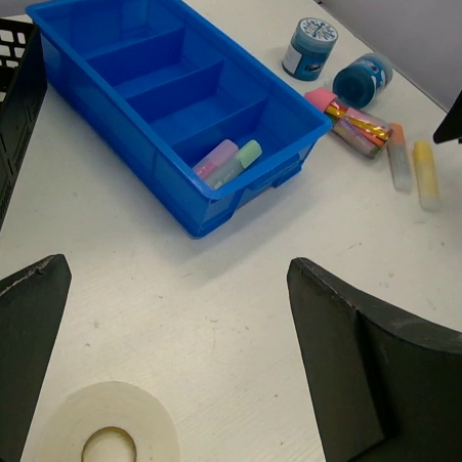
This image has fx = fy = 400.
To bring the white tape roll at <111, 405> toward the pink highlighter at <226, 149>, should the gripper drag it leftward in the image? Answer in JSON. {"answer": "no"}
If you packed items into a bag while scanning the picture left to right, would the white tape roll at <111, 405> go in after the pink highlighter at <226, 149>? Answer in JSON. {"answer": "no"}
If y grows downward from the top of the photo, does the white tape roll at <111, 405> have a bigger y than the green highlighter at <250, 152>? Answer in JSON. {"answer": "yes"}
